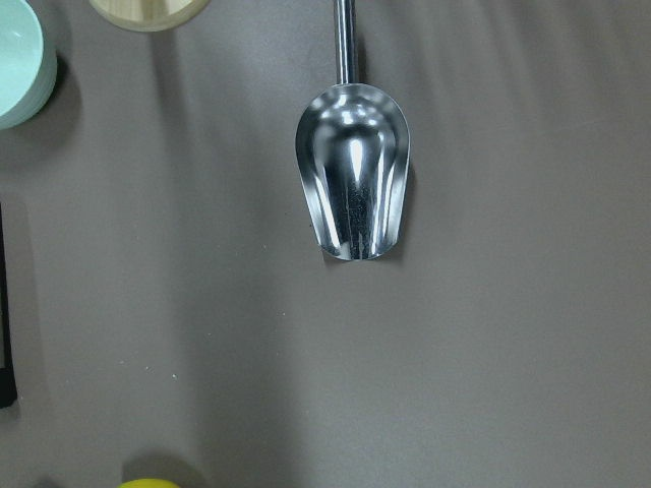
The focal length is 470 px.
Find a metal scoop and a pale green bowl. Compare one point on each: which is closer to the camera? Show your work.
Metal scoop: pixel (353, 132), depth ≈ 39.4 cm
Pale green bowl: pixel (27, 56), depth ≈ 46.4 cm
Depths: 39.4 < 46.4
Answer: metal scoop
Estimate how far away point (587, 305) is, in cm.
40.1
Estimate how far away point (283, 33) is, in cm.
45.2
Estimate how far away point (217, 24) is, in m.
0.458
